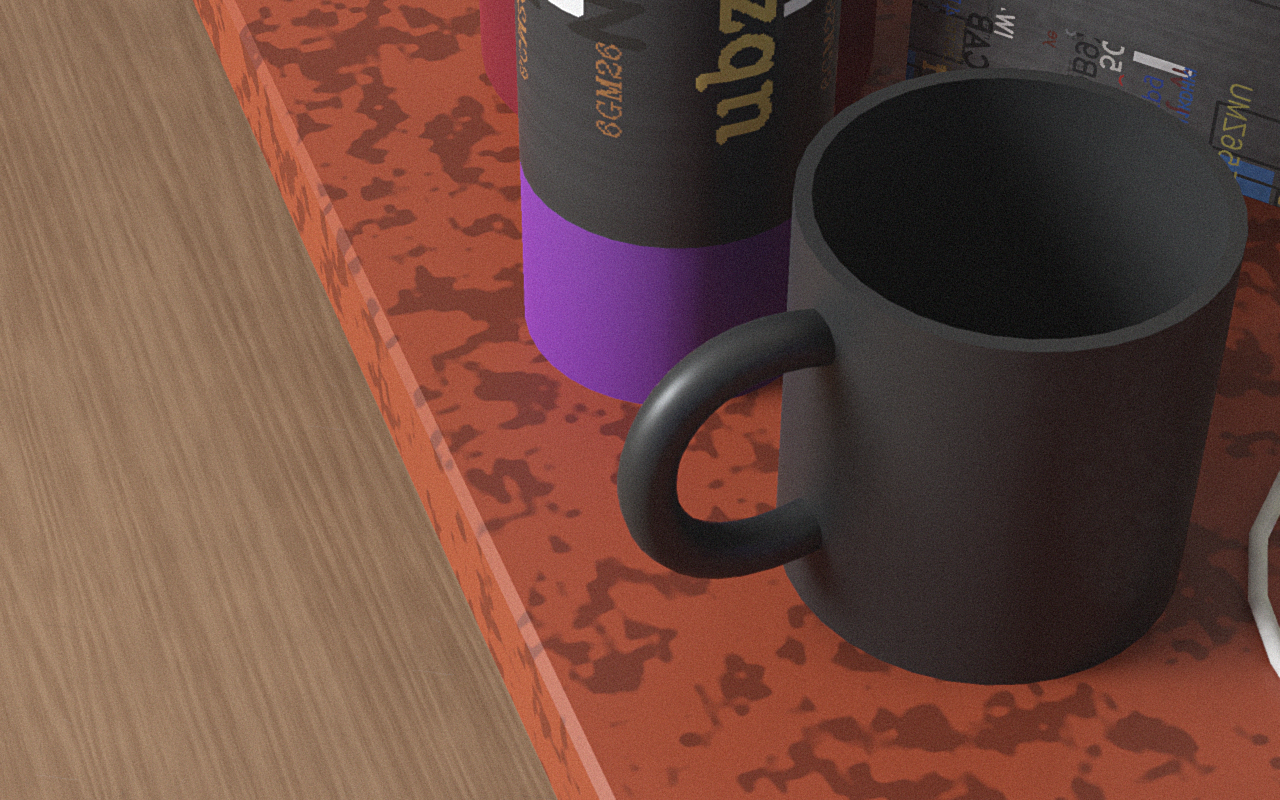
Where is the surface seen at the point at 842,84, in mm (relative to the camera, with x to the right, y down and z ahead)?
(44, -69, 594)

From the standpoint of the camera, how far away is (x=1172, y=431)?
17.71 inches

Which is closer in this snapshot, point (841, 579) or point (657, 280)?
point (841, 579)

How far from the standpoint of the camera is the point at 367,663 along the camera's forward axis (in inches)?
55.98

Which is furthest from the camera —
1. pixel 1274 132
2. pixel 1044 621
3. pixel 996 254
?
pixel 1274 132

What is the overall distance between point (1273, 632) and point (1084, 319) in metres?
0.068

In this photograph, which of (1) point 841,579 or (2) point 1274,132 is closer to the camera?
(1) point 841,579

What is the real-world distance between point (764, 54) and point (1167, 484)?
0.336ft

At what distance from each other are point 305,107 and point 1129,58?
0.179 m

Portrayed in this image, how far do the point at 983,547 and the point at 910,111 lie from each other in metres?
0.079

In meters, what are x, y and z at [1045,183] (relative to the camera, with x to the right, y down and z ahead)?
(0.073, -0.039, 0.491)

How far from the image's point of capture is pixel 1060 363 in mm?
427

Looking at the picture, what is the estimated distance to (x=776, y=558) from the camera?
18.65 inches

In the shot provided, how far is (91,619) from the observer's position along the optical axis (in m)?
1.444

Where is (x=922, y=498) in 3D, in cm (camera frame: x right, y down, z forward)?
(4.7, 1.6, 45.2)

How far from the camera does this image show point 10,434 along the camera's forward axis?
5.076 ft

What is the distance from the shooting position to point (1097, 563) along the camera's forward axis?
46.2 centimetres

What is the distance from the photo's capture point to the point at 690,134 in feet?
1.592

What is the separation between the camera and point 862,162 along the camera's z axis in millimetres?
478

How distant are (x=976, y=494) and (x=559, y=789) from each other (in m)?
0.099

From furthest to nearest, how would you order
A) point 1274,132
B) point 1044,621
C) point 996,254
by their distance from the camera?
point 1274,132 > point 996,254 > point 1044,621

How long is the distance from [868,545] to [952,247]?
0.067m
